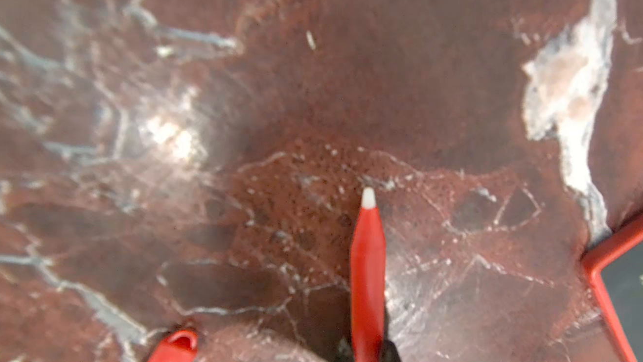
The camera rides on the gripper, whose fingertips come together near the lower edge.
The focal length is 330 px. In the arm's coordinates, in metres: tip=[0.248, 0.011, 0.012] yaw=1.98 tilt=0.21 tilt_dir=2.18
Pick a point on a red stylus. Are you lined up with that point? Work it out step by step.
Red stylus: at (367, 251)
Going straight down, the gripper lands at: (364, 349)
Gap right in the image ≈ 0.000 m
Gap up in the image ≈ 0.036 m
Image right, in the arm's axes = (cos(yaw), sin(yaw)) = (cos(1.98), sin(1.98)) = (-0.398, 0.917)
Image up, in the arm's axes = (-sin(yaw), cos(yaw)) = (-0.917, -0.398)
Move = gap right × image right + gap up × image up = 0.000 × (-0.398, 0.917) + 0.036 × (-0.917, -0.398) = (-0.033, -0.014) m
Target = tip + move = (0.248, 0.011) + (-0.033, -0.014) = (0.215, -0.003) m
Length of the move = √((-0.033)² + (-0.014)²) = 0.036 m
Lined up (within 0.02 m)? 0.036 ≥ 0.02, so no
